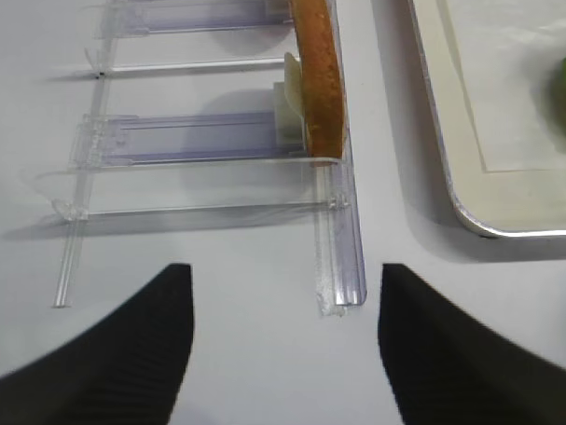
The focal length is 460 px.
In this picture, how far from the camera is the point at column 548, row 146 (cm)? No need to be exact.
Somewhere near 33 cm.

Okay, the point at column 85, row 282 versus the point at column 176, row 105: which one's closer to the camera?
It's the point at column 85, row 282.

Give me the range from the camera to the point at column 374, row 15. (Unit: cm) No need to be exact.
Looks like 39 cm.

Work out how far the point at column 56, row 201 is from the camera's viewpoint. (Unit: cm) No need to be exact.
Approximately 35 cm.

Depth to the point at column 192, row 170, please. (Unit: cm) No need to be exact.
35 cm, roughly.

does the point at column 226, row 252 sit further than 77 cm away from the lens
no

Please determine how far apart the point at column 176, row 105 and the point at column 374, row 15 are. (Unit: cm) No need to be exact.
Just about 19 cm.

